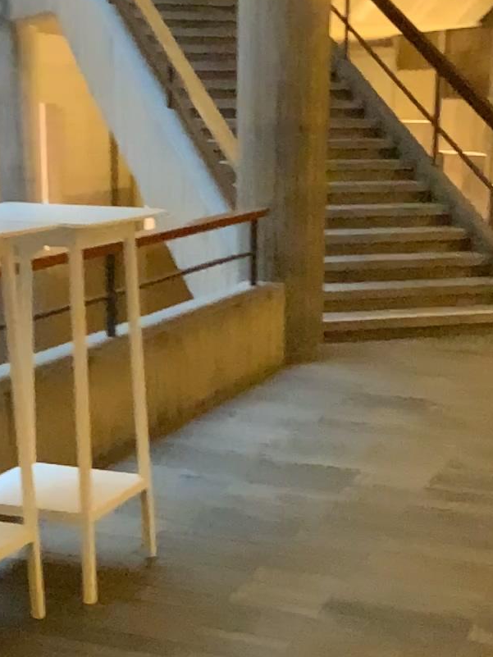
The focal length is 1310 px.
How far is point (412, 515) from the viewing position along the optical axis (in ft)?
15.9

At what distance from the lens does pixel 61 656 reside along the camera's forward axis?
11.7 feet

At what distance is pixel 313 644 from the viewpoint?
12.1ft

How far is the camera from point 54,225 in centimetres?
358

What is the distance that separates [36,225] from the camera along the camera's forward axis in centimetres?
354
